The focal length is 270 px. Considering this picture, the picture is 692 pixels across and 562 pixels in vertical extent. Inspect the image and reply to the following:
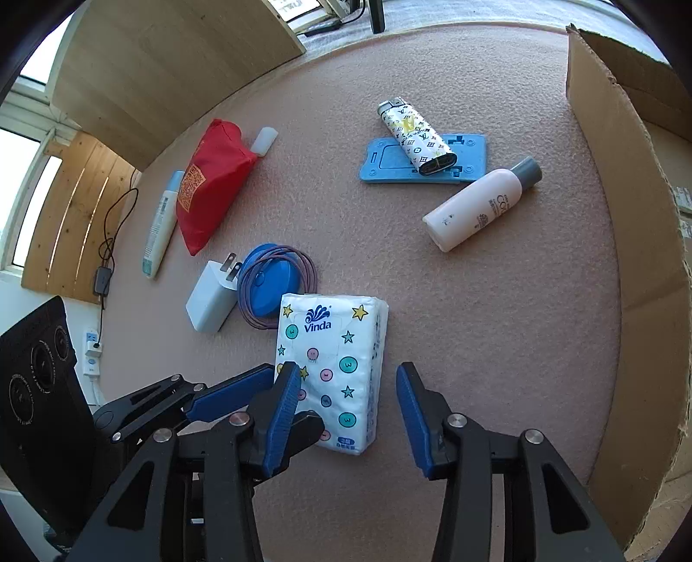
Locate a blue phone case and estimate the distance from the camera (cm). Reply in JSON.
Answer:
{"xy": [381, 167], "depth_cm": 15.0}

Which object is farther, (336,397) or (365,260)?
(365,260)

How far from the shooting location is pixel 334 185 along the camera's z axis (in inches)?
6.66

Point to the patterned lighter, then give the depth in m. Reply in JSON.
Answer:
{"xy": [418, 136], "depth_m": 0.127}

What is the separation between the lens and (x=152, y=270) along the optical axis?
268mm

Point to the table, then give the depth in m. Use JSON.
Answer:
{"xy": [498, 346], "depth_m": 0.110}

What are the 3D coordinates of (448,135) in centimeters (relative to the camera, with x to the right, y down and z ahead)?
(6.1, -10.0, 13.0)

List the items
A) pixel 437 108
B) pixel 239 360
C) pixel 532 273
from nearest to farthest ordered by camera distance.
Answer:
pixel 532 273
pixel 437 108
pixel 239 360

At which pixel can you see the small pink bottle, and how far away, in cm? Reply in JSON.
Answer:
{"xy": [480, 208], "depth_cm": 10.7}

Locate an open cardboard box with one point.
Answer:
(627, 260)

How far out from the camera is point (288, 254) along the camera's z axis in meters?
0.17

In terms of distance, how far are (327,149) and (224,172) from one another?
8.4cm

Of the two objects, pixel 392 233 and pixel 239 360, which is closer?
pixel 392 233

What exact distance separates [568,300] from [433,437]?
0.09m

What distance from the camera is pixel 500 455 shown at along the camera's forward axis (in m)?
0.06

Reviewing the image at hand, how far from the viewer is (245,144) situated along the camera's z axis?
0.24 m

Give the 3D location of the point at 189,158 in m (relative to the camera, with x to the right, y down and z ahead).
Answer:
(-0.246, -0.221, 0.319)

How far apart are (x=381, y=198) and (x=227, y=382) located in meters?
0.14

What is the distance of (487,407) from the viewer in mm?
107

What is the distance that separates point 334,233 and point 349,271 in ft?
0.09

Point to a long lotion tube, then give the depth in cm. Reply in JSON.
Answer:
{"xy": [159, 225], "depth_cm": 26.1}

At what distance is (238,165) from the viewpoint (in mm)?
180

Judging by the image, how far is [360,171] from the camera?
0.16 m
